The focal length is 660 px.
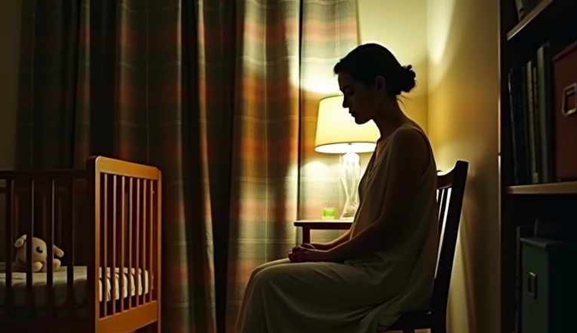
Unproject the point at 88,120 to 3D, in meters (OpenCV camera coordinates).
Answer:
(-0.96, -0.22, 3.14)

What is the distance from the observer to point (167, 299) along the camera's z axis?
308 centimetres

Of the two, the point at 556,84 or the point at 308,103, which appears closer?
the point at 556,84

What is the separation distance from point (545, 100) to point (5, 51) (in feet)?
9.91

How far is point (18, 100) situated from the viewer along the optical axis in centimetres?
329

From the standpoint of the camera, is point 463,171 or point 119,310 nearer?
point 463,171

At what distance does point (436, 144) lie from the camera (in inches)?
111

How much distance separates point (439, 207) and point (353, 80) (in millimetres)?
577

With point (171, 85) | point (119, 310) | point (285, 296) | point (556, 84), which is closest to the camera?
point (556, 84)

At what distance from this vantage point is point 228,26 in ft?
10.4

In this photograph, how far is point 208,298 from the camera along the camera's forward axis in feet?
9.89

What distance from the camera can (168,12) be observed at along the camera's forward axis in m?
3.18

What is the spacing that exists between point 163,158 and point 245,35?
2.29 ft

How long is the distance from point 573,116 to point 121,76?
2.50m

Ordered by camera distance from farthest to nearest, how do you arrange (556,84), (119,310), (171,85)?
(171,85) → (119,310) → (556,84)

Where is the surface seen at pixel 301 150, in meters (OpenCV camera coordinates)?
(0.06, -0.07, 3.08)

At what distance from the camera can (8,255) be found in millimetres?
2454

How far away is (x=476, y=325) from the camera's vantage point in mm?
1830

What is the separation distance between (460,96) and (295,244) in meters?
1.21

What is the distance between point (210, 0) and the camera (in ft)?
10.5

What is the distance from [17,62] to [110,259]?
1359 mm

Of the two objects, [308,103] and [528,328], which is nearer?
[528,328]

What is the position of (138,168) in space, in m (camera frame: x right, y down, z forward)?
(-0.64, 0.01, 2.79)
